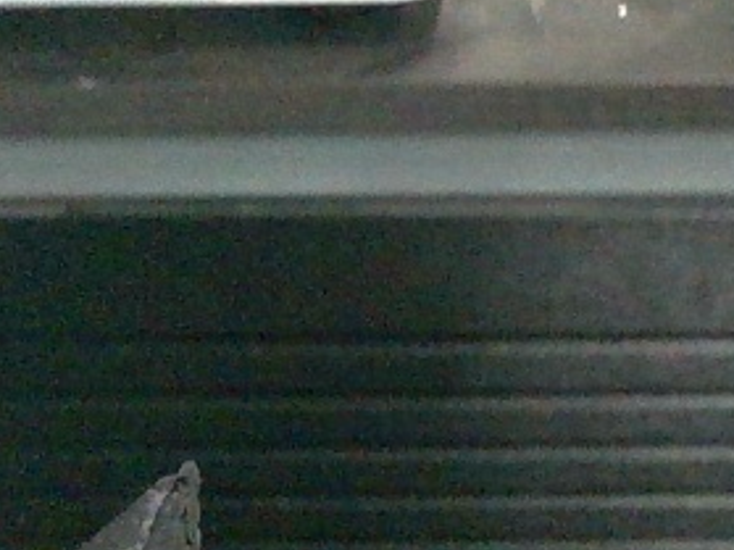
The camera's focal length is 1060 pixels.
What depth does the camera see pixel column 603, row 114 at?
30.8cm
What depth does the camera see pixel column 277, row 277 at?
33.7cm
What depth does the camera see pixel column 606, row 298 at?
33.0cm
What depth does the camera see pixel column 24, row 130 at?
32.4cm
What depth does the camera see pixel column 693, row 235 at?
31.8cm
